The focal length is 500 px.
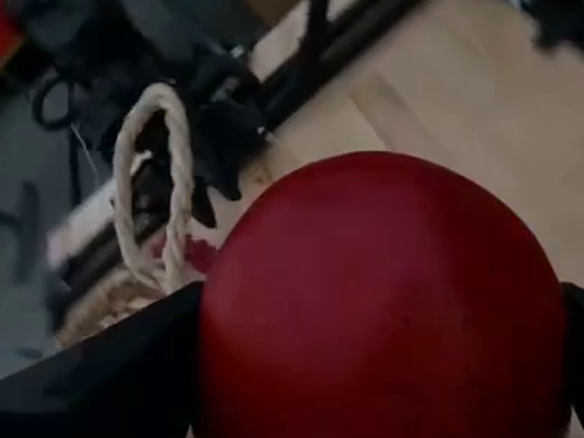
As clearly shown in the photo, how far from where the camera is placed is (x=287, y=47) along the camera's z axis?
0.73 meters

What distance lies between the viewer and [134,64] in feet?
1.53

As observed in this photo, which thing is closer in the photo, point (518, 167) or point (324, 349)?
point (324, 349)

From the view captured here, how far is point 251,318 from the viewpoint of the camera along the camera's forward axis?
8.1 cm

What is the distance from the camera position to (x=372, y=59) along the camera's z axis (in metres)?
0.63

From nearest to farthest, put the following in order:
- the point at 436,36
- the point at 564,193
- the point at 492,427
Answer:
the point at 492,427 → the point at 564,193 → the point at 436,36

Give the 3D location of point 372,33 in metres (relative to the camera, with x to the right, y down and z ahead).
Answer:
(0.105, -0.242, 0.645)

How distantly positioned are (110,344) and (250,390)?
0.02m

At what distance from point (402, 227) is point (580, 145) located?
1.366ft

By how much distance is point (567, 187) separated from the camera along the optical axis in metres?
0.41

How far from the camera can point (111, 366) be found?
0.07 meters

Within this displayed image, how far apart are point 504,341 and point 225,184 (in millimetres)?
375

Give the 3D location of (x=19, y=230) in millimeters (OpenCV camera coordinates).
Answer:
(-1578, 68, 3066)

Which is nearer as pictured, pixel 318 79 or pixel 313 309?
pixel 313 309

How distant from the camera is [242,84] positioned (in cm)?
44.3

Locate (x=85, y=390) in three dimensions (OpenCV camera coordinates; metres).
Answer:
(-0.025, 0.021, 0.063)

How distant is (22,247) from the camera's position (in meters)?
2.94

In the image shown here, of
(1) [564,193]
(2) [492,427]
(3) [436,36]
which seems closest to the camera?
(2) [492,427]

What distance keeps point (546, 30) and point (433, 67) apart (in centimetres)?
12.4

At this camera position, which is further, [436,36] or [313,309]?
[436,36]

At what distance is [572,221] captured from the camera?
0.39m

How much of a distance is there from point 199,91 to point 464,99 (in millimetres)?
275

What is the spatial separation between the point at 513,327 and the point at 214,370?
0.05 m
